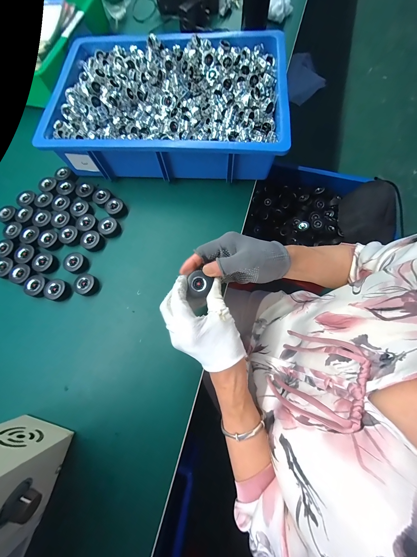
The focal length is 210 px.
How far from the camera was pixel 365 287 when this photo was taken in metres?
0.291

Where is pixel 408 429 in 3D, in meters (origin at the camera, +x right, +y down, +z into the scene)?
(0.153, 0.115, 0.160)

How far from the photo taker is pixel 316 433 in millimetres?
218

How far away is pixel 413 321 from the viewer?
19.8cm

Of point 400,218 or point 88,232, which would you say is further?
point 400,218

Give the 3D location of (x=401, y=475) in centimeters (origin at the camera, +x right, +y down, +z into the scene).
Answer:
(13.8, 14.1, 15.0)

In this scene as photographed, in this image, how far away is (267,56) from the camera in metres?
0.406

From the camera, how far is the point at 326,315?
11.68 inches

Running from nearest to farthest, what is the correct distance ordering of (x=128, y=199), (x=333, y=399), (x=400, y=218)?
(x=333, y=399) → (x=128, y=199) → (x=400, y=218)

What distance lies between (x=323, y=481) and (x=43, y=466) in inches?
12.54

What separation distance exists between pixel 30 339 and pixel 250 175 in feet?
1.647

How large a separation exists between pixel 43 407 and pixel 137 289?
0.225 m

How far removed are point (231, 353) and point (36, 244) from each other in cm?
40.6

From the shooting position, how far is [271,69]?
0.409 meters

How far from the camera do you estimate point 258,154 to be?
0.349 metres

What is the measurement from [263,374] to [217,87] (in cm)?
53.4

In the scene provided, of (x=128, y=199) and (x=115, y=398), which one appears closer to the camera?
(x=115, y=398)

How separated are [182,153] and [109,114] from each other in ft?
0.609

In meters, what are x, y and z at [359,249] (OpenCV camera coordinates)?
(0.270, -0.051, 0.375)

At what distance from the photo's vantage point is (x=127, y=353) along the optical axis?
347 millimetres

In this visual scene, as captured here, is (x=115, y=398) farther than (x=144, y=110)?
No

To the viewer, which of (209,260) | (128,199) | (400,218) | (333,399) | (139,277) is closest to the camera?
(333,399)

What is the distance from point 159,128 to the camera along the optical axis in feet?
1.351
